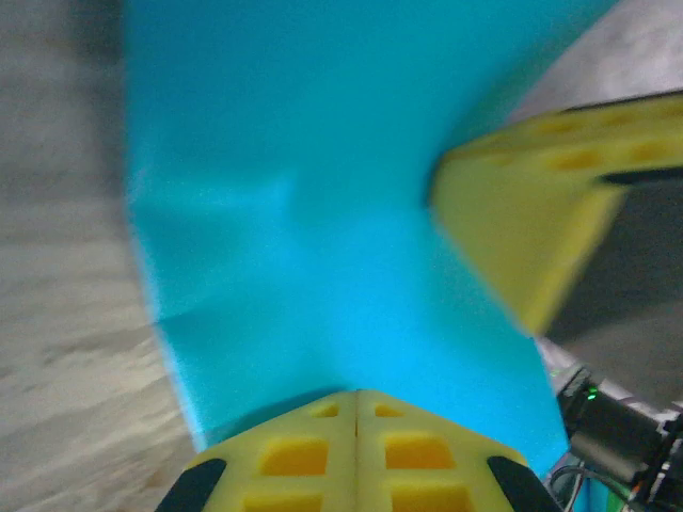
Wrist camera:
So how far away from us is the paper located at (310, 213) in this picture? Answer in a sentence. The camera is separated from the paper located at (310, 213) by 7.9 cm.
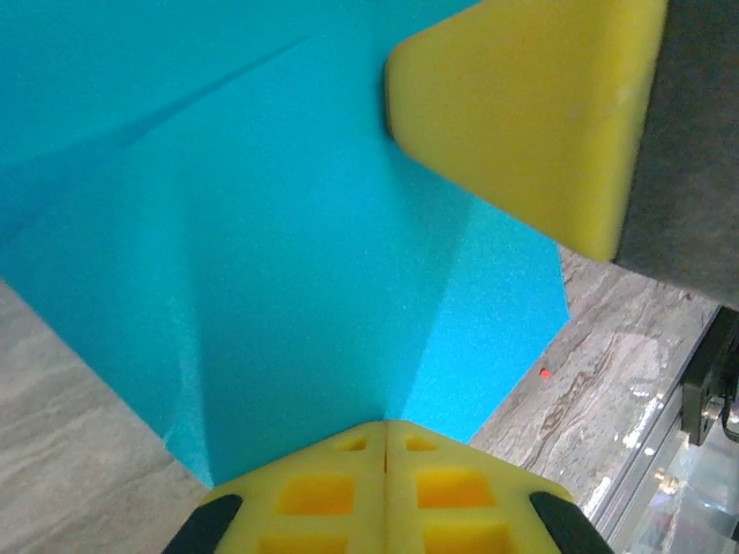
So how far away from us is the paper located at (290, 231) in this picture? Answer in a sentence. The camera is separated from the paper located at (290, 231) by 6.8 cm.
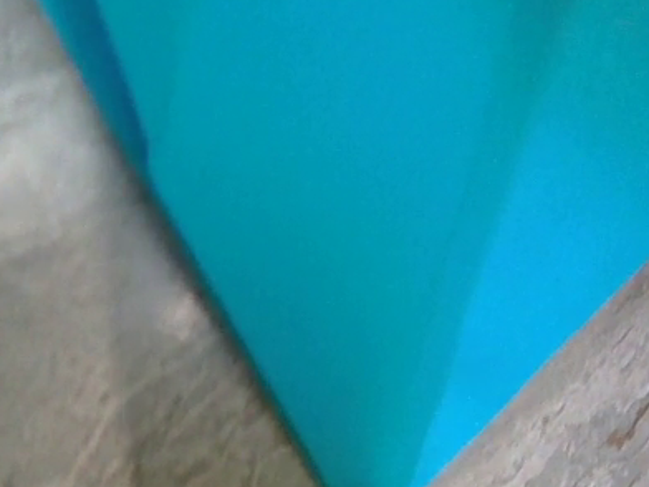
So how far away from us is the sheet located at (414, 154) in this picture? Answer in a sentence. The camera is separated from the sheet located at (414, 154) by 8.3 cm.
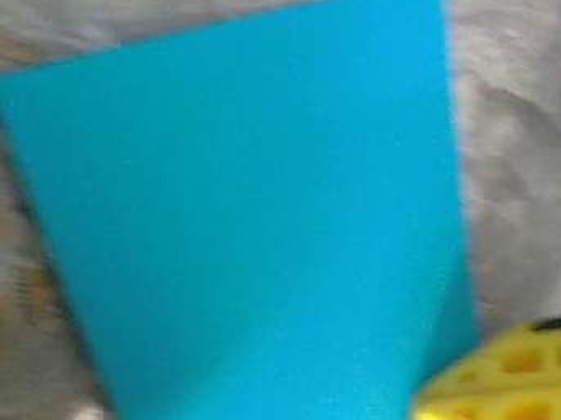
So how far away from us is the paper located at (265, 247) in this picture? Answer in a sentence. The camera is separated from the paper located at (265, 247) by 12.1 cm.
